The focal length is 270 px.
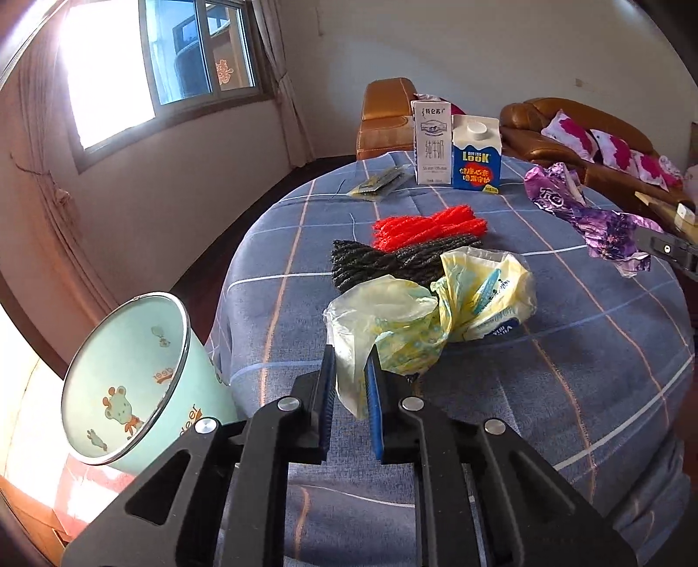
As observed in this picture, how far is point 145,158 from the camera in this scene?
90.3 cm

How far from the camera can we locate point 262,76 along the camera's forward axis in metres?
1.736

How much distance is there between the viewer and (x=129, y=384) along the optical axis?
0.274 metres

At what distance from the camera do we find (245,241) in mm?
303

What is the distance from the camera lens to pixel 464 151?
31.8 centimetres

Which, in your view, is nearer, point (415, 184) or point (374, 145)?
point (415, 184)

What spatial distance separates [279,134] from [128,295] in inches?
74.15

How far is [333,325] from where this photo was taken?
12.4 cm

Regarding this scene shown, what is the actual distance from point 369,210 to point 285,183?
7.142 ft

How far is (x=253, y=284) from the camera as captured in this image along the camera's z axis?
230mm

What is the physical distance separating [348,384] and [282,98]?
2.574 meters

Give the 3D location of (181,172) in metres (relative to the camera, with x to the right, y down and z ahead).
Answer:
(-0.910, -0.616, 1.157)

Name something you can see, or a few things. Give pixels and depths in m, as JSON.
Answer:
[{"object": "flat dark packet", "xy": [380, 183], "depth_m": 0.353}, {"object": "blue checked tablecloth", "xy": [567, 371], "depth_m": 0.119}, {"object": "mint green bin", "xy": [127, 384], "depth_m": 0.270}]

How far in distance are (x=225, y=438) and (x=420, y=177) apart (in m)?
0.402

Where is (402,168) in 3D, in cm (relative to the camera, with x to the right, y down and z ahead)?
(8.5, -18.9, 39.7)

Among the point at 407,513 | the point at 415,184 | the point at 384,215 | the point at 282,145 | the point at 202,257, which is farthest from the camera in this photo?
the point at 282,145

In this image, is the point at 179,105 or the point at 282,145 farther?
the point at 282,145

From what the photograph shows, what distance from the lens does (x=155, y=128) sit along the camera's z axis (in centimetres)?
91.0
